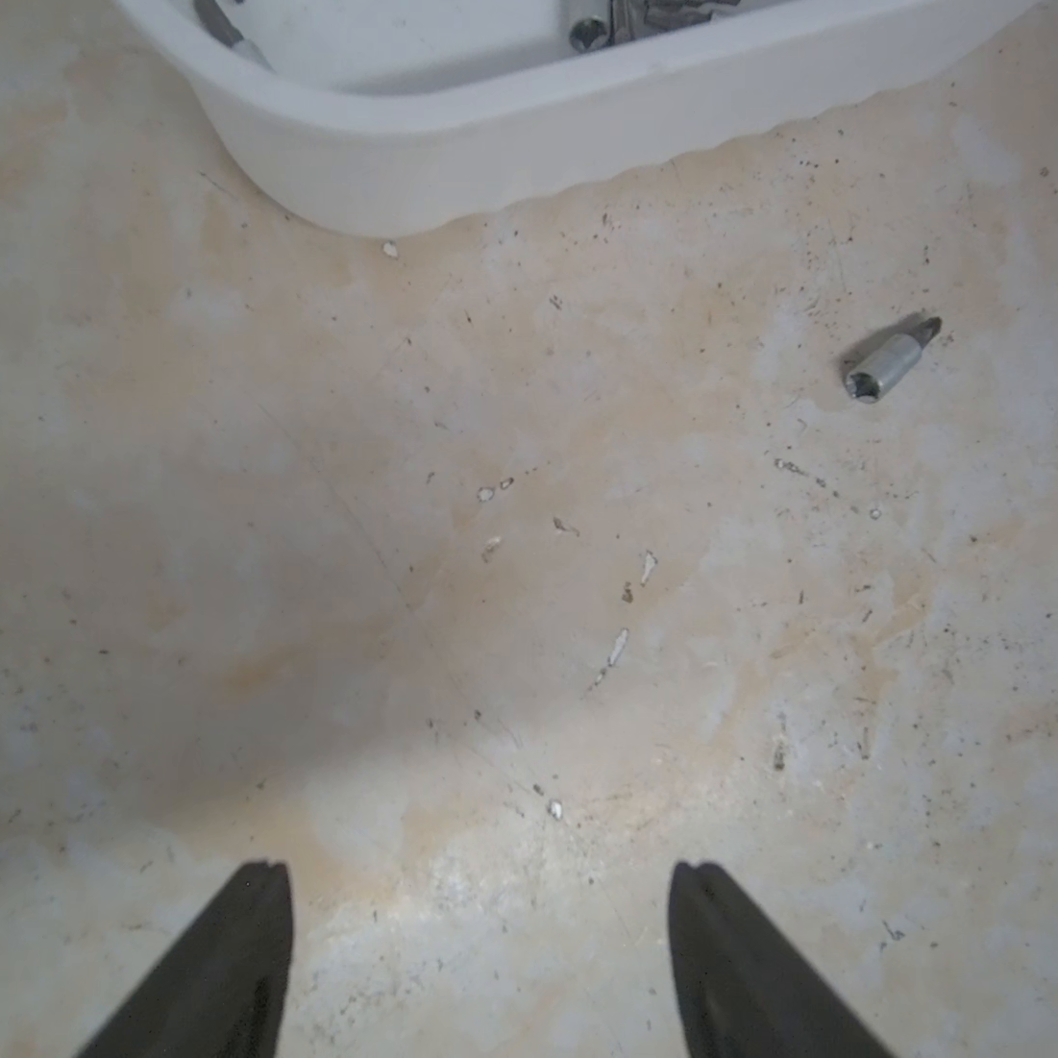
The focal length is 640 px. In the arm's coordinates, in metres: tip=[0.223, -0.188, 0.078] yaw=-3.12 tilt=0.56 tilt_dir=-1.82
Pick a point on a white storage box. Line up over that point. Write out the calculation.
White storage box: pixel (430, 110)
Going straight down, the gripper lands at: (410, 739)
Offset right in the picture ≈ -0.004 m
Offset up in the picture ≈ 0.107 m
Picture right, in the arm's axes = (cos(yaw), sin(yaw)) = (cos(-3.12), sin(-3.12)) = (-1.000, -0.022)
Picture up, in the arm's axes = (-sin(yaw), cos(yaw)) = (0.022, -1.000)
Move = offset right · picture right + offset up · picture up = -0.004 · (-1.000, -0.022) + 0.107 · (0.022, -1.000) = (0.006, -0.107) m
Target = tip + move = (0.223, -0.188) + (0.006, -0.107) = (0.229, -0.295) m
Distance to move = √(0.006² + (-0.107)²) = 0.107 m
Already lined up (within 0.02 m)? 0.107 ≥ 0.02, so no
